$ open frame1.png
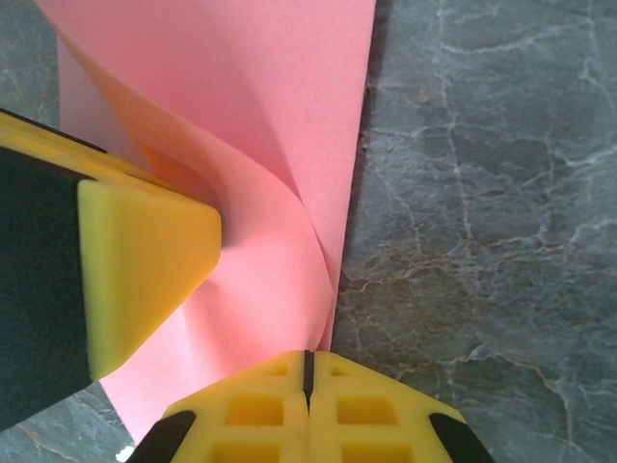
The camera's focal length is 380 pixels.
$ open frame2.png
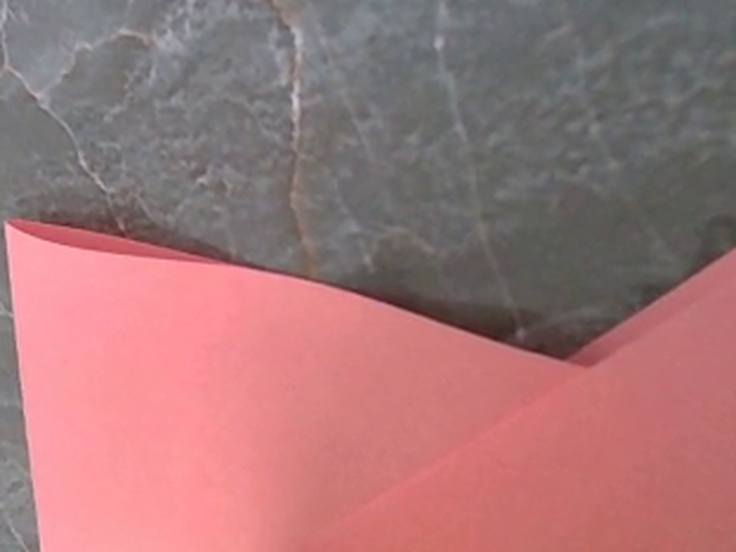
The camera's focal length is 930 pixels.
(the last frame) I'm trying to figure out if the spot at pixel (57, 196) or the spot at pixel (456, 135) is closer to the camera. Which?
Closer: the spot at pixel (456, 135)
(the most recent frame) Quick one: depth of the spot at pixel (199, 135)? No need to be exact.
Around 8 centimeters.
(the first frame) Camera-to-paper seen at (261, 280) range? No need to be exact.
About 9 centimeters.
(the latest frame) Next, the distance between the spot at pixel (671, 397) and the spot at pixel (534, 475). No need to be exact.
roughly 1 centimeter
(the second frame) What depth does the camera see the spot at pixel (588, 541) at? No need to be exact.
Maybe 7 centimeters.
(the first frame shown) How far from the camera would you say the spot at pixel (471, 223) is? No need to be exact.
It's about 7 centimeters away.
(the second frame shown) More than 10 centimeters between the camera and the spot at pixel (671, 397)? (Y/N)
N
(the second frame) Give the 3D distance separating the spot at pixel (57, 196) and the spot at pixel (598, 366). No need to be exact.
That's roughly 5 centimeters.
